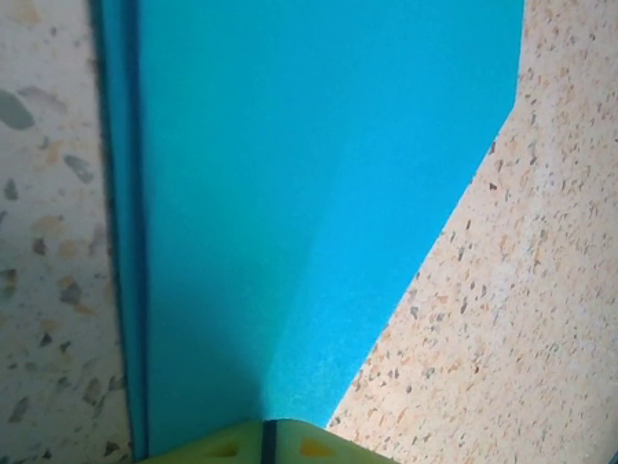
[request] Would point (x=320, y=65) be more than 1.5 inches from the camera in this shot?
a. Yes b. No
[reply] a. Yes
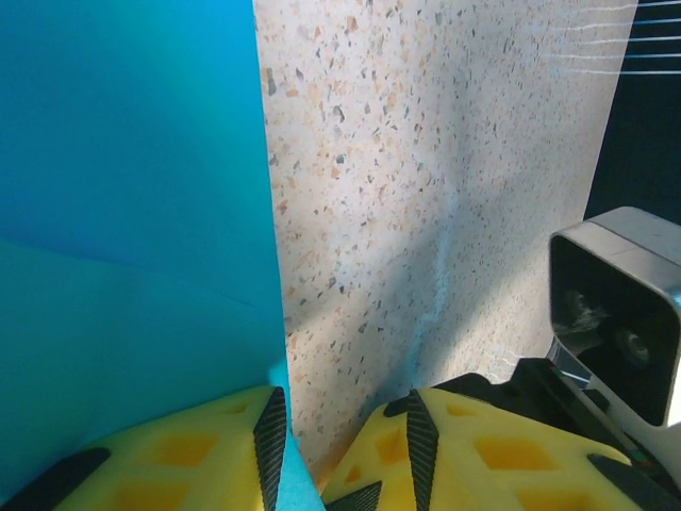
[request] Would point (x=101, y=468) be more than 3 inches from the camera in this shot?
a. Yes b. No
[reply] b. No
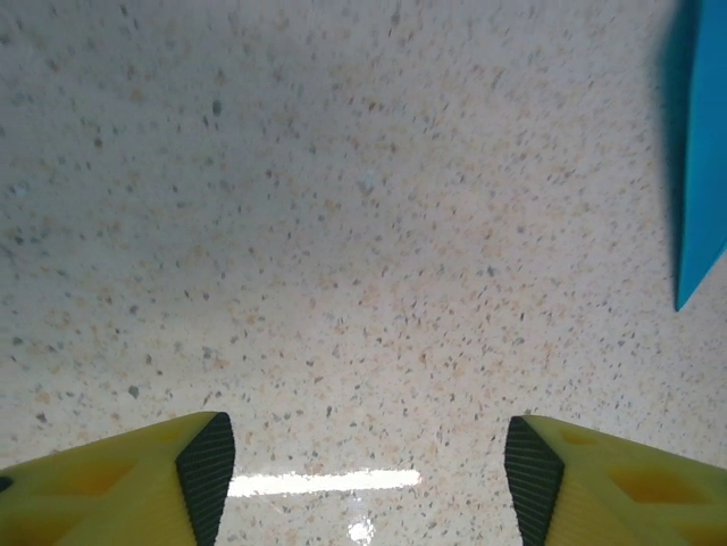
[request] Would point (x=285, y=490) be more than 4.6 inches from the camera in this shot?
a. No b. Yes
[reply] b. Yes
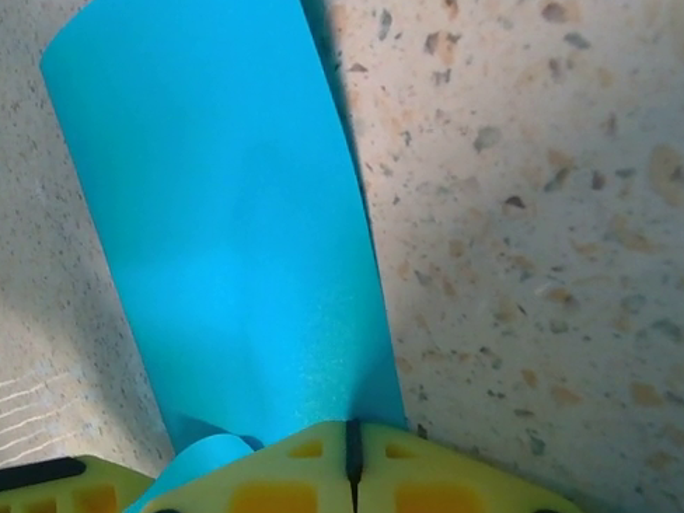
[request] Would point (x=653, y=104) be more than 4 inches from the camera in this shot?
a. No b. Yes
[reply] a. No
